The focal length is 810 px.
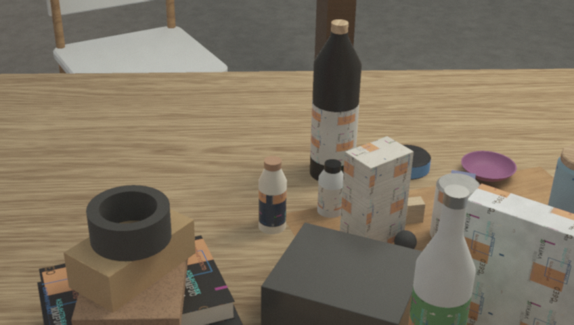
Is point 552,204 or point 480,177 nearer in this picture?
point 552,204

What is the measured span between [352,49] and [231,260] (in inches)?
17.04

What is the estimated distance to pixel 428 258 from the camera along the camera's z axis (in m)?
1.025

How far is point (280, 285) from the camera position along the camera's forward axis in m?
1.164

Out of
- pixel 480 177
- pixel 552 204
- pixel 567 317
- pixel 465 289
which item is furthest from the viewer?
pixel 480 177

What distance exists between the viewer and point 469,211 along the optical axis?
1143 millimetres

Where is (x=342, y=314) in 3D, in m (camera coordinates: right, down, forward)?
(0.077, 0.211, 1.128)

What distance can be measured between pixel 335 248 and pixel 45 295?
42.7cm

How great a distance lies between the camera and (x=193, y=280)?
1.145 meters

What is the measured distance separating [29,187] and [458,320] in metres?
0.873

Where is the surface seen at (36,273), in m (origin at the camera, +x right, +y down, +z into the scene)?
(-0.405, 0.179, 1.315)

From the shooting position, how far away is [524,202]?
1133 millimetres

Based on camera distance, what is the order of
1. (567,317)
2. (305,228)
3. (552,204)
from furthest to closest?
1. (552,204)
2. (305,228)
3. (567,317)

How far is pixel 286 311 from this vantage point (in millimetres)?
1166

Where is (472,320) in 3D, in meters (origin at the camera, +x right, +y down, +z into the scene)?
(0.278, 0.238, 1.223)

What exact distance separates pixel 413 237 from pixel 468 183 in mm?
131

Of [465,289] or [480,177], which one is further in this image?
[480,177]

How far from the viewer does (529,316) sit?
1.160m

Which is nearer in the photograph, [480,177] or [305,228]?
[305,228]

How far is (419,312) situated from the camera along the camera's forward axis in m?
1.057

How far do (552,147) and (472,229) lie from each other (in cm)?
63.4

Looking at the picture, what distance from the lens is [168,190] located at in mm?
1534

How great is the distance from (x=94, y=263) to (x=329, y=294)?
33.0cm
